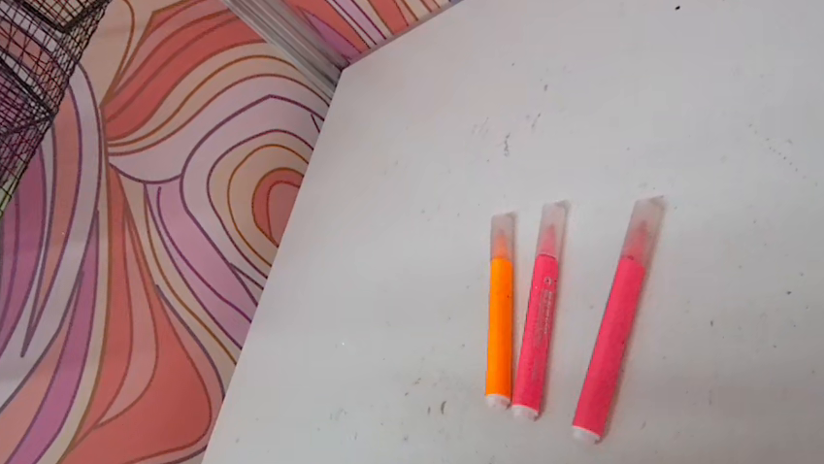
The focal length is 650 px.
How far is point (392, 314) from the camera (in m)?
0.525
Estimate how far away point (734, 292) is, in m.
0.333
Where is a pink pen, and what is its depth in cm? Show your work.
Position in the image: (643, 222)
Edges: (584, 441), (653, 198)
Size in the image = sqrt((653 - 584)^2 + (441 - 198)^2) = 253 px
Physical size: about 14.1 cm
Depth = focal length * physical size / size in the image = 650 * 14.1 / 253 = 36.2 cm
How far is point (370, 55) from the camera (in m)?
0.785
